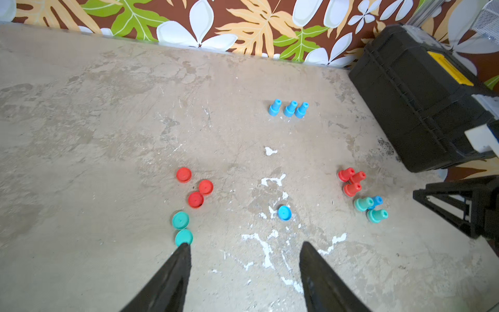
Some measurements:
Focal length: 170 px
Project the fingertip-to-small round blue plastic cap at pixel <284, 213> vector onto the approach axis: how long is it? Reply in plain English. I'd say 0.188 m.
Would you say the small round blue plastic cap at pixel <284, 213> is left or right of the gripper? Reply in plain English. Right, no doubt.
